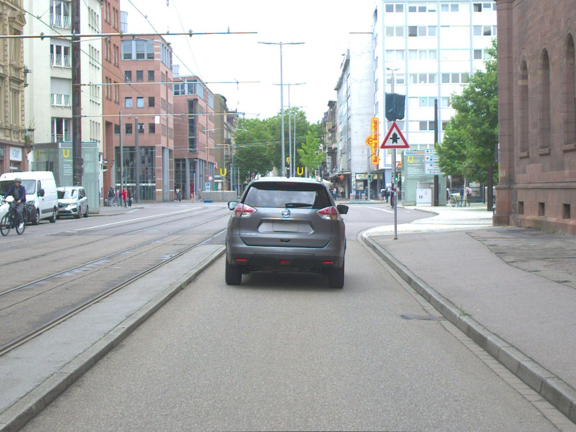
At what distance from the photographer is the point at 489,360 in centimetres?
1083

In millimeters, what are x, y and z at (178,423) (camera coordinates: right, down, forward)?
(-665, 1260, 7533)

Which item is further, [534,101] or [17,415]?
[534,101]

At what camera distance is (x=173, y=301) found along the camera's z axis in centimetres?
1490

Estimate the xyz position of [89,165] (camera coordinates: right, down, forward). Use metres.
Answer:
(-11.48, -2.90, 71.60)

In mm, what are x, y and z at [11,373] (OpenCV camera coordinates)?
(-2011, 1142, 9025)

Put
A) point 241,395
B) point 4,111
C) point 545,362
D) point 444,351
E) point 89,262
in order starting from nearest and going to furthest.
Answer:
1. point 241,395
2. point 545,362
3. point 444,351
4. point 89,262
5. point 4,111

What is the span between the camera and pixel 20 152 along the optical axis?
70268mm

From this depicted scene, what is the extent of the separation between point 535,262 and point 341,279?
159 inches

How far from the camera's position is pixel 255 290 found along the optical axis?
16940 millimetres

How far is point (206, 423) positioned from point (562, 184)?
2609cm

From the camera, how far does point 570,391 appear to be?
28.3 feet

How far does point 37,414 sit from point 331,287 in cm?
1049

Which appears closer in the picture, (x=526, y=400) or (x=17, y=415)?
(x=17, y=415)

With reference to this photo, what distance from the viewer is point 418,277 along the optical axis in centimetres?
2045

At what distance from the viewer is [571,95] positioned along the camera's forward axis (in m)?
31.9

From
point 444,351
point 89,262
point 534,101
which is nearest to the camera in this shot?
point 444,351

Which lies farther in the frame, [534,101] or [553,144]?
[534,101]

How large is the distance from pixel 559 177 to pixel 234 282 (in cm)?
1739

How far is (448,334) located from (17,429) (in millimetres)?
6424

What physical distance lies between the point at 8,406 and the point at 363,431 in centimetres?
217

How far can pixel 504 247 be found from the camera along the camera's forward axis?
24598 mm

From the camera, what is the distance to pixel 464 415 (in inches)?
320
